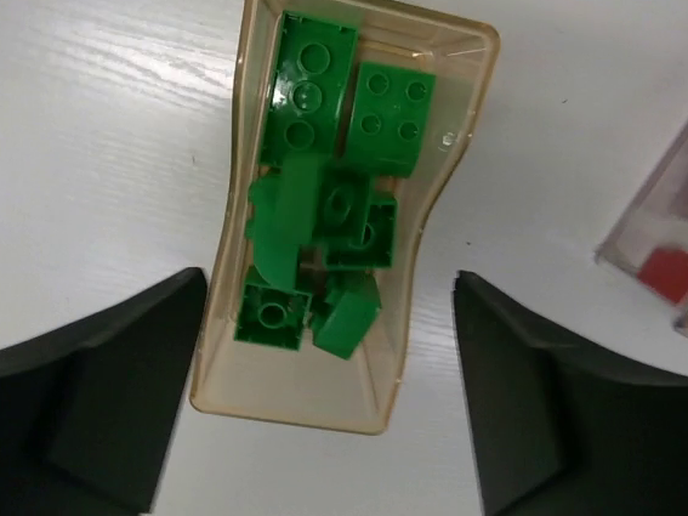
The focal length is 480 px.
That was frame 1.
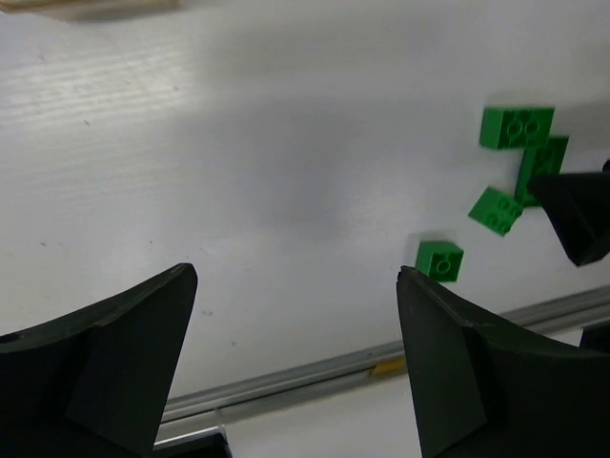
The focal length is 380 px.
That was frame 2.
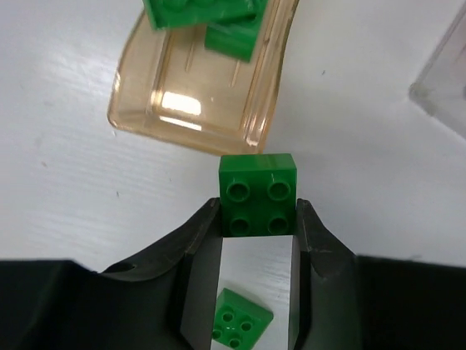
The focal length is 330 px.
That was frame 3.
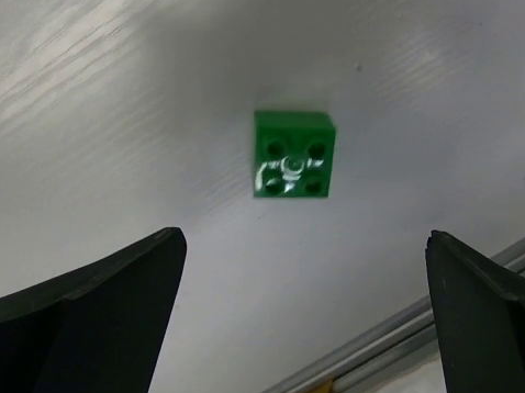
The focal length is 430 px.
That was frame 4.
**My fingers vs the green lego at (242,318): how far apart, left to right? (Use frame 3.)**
It comes to 0.009 m to the left.

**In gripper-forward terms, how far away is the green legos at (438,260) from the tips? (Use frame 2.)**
The green legos at (438,260) is 0.106 m ahead.

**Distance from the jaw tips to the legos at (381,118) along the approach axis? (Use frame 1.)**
The legos at (381,118): 0.076 m.

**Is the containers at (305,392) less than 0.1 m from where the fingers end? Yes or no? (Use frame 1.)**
Yes

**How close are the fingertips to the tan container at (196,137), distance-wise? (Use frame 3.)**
About 0.101 m.

